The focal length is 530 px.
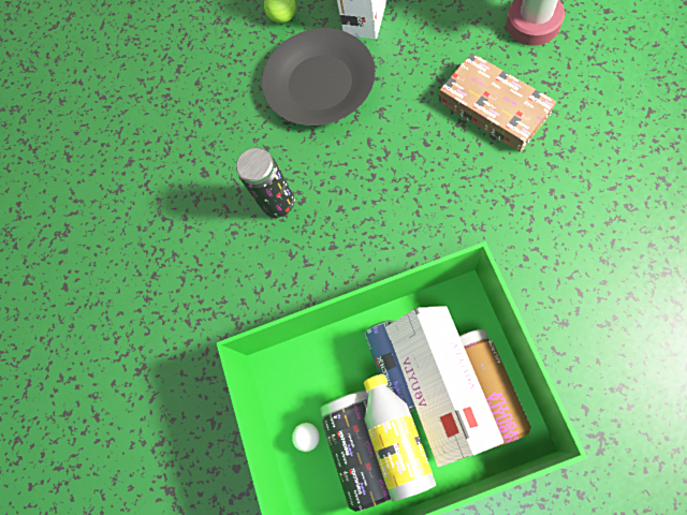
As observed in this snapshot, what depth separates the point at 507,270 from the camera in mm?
834

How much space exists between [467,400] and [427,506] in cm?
15.2

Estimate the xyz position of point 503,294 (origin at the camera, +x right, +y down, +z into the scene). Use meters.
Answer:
(0.220, 0.051, 0.716)

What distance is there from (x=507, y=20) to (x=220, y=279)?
2.286 feet

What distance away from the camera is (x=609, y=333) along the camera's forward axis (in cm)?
78.4

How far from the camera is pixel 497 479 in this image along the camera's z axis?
69.8 centimetres

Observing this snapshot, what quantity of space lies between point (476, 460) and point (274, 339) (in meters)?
0.345

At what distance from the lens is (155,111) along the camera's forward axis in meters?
1.021

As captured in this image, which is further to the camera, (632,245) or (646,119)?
(646,119)

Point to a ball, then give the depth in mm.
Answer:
(306,437), 758 mm

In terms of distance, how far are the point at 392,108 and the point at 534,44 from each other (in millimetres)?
283

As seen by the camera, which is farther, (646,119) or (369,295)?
(646,119)

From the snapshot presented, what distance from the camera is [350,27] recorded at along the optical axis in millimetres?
990

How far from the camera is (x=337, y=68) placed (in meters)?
0.991

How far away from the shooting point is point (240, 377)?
2.532 feet

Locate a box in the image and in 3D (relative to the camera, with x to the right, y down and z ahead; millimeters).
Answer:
(496, 102), at (259, -263, 885)

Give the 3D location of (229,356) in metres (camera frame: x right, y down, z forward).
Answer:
(-0.162, 0.141, 0.753)

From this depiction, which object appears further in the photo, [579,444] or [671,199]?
[671,199]

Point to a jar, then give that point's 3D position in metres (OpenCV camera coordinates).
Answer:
[265, 182], at (-0.117, -0.112, 0.796)

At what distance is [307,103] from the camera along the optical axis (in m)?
0.976

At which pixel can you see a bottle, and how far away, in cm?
(395, 441), 65.7 cm
